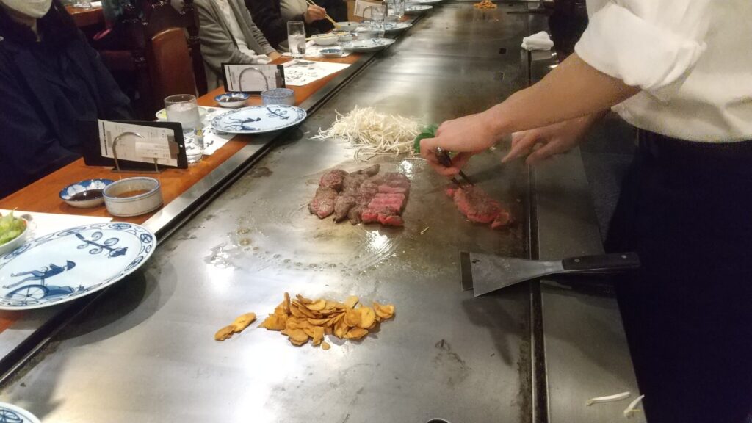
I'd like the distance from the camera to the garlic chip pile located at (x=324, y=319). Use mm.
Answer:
It's roughly 905 millimetres from the lens.
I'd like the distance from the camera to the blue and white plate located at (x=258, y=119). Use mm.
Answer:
It's roughly 1472 millimetres from the lens.
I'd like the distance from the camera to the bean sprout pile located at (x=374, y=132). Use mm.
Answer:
It's roughly 1410 millimetres from the lens.
